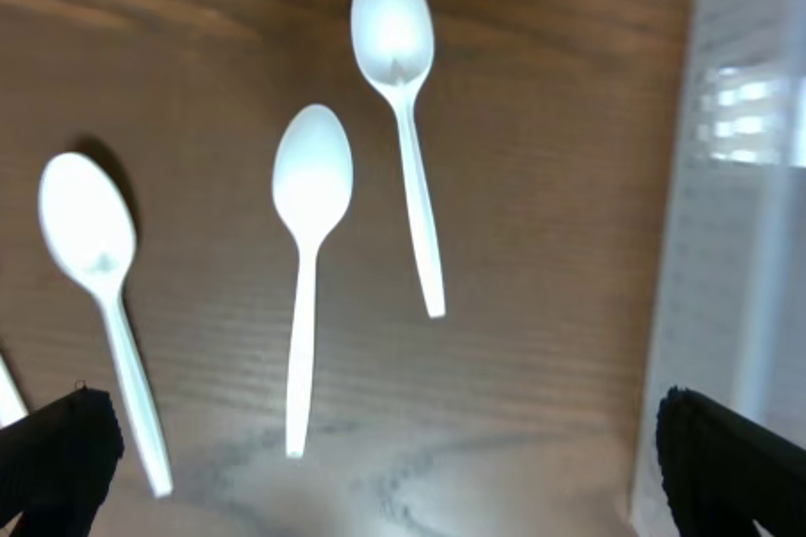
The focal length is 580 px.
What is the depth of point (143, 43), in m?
0.27
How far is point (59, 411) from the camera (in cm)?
8.2
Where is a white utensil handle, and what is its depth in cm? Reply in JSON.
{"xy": [123, 352], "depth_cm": 27.6}
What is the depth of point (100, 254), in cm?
26.8
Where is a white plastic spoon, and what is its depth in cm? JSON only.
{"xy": [84, 216], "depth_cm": 26.5}
